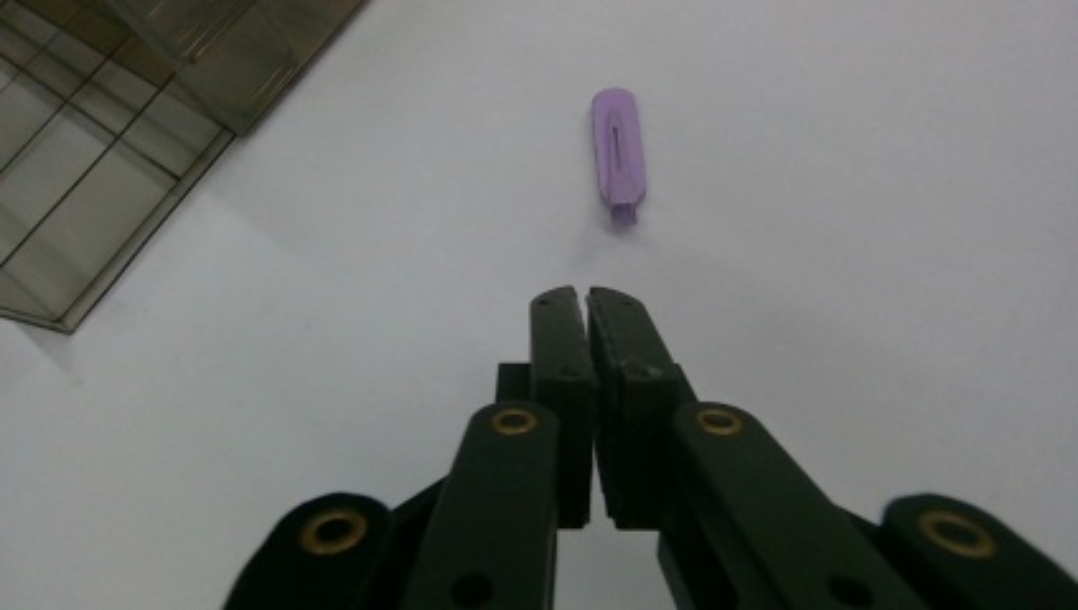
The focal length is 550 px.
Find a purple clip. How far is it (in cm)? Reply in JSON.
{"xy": [616, 123], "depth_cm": 18.2}
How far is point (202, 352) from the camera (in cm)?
18.0
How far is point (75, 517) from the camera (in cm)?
16.8
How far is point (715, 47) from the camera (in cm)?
19.4
